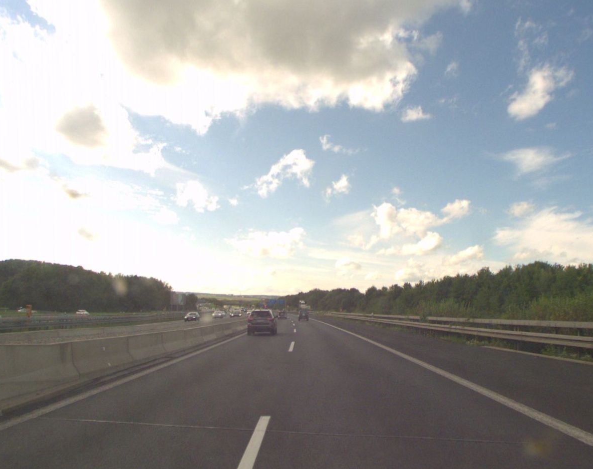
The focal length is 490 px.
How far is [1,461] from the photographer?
4758 millimetres

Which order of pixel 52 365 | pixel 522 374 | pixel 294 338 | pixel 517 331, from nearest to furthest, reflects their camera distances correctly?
pixel 52 365, pixel 522 374, pixel 517 331, pixel 294 338

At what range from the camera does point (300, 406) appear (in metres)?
7.45

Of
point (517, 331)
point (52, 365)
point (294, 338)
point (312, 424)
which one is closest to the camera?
point (312, 424)

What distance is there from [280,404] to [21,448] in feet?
12.6

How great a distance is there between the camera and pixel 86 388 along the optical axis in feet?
31.8

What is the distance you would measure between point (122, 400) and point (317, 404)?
11.4 feet

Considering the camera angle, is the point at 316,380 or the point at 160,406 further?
the point at 316,380

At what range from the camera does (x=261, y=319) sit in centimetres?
2990

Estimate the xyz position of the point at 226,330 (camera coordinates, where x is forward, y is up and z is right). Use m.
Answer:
(32.69, -6.57, -4.83)

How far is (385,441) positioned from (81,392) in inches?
257

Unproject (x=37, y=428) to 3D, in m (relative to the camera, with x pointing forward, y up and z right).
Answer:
(6.18, -2.57, -3.51)

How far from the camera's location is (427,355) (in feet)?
52.6

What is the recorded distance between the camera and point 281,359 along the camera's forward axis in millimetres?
15292

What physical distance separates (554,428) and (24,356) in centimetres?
886

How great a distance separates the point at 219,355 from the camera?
55.8ft

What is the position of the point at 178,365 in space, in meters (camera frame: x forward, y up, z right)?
(13.98, -3.84, -3.53)

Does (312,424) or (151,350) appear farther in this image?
(151,350)

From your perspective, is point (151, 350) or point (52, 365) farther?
point (151, 350)

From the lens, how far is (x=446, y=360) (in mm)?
14195

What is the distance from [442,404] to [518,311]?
499 inches

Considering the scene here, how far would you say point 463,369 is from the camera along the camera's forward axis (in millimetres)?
11884

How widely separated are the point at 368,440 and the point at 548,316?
15.0 m
